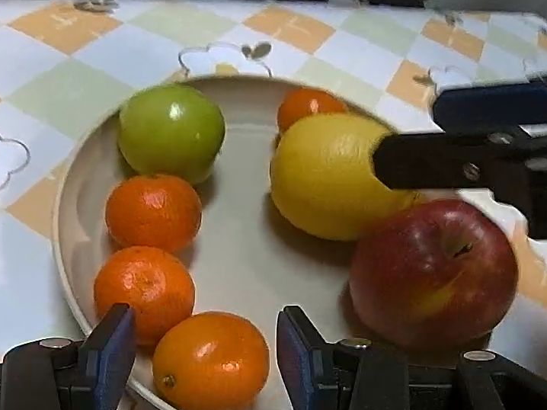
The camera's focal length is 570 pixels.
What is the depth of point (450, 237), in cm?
20.1
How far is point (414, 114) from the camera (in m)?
0.355
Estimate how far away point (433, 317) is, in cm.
19.4
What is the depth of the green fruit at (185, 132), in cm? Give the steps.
Real size ≈ 4.6 cm
Endpoints: (119, 120), (222, 140)
Apparent size = √((222 − 119)² + (140 − 120)²) = 105 px
Depth = focal length × real size / apparent size = 570 × 4.6 / 105 = 25.0 cm
